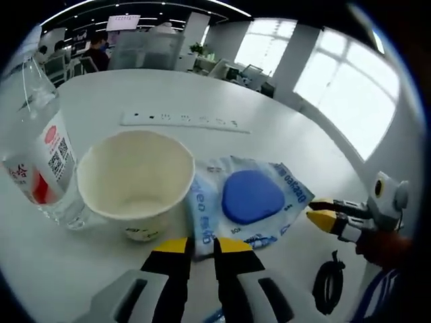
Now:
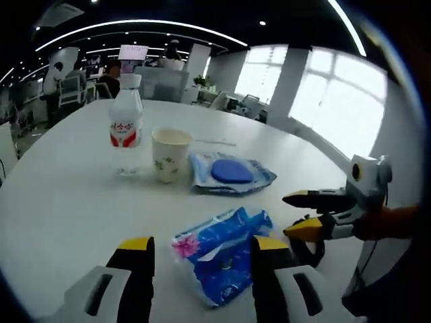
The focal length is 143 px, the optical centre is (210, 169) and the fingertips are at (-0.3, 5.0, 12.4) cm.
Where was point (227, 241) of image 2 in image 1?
out of view
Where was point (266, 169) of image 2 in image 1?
[299, 182]
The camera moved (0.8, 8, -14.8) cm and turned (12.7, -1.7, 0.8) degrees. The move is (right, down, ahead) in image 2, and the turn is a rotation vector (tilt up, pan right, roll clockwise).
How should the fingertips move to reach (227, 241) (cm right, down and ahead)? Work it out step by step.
Same point in image 1: out of view, so can't triangulate
Depth by eye ≈ 13.5 cm
Right of the camera ≈ 1.8 cm
Down from the camera ≈ 7.4 cm
From the fingertips = (right, down, depth) - fingertips = (1.8, 7.4, 13.5) - (-0.3, 5.0, 12.4) = (2.1, 2.4, 1.1) cm
Between the fingers? no
